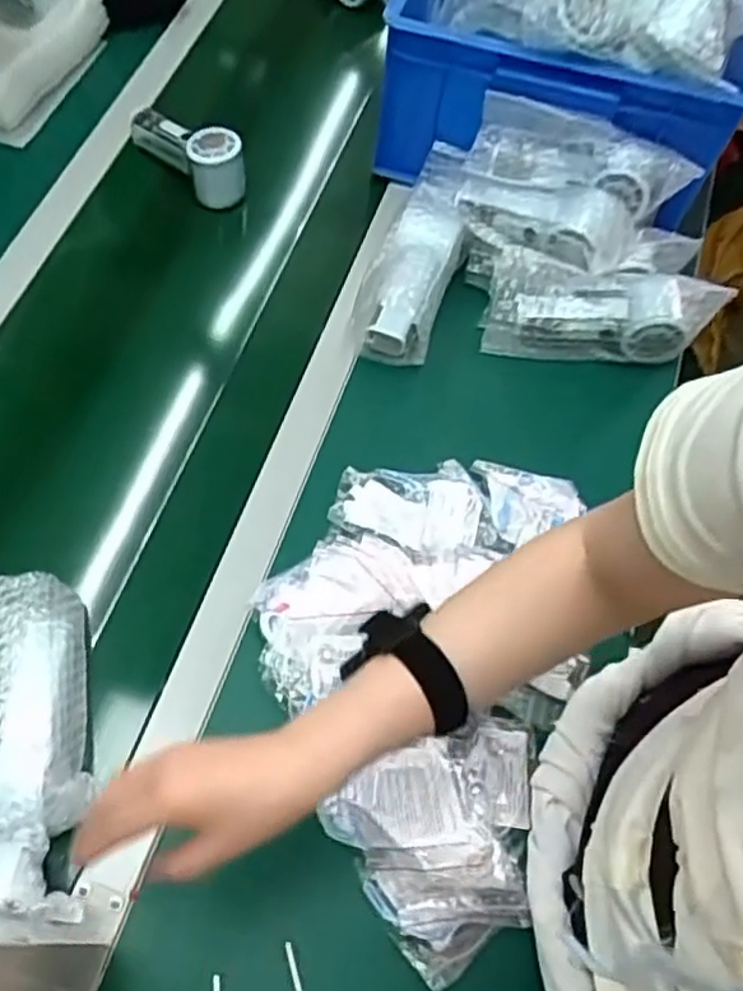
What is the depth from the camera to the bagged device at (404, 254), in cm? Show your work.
Opposite edges: (457, 148), (379, 361)
Real size across the view ~ 22.6 cm
Apparent size = sqrt((457 - 379)**2 + (361 - 148)**2) = 227 px
Focal length ~ 760 px
Depth = focal length * real size / apparent size = 760 * 22.6 / 227 = 75.7 cm
